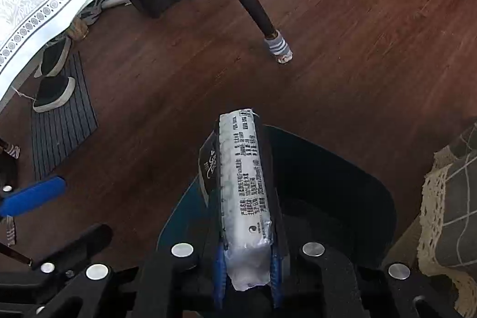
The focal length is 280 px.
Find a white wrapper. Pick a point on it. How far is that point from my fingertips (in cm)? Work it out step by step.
Where the fingertips would meet: at (249, 200), depth: about 12.9 cm
White wrapper: at (246, 217), depth: about 8.9 cm
Forward = object depth - fingertip depth = 8.9 - 12.9 = -4.0 cm
Right of the fingertips: about -0.1 cm
Down from the fingertips: about -0.5 cm
Distance = sqrt(forward^2 + right^2 + down^2) = sqrt((-4.0)^2 + (-0.1)^2 + (-0.5)^2) = 4.0 cm
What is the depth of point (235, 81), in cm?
74.5
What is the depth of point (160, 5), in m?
0.991
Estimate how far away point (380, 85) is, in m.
0.613
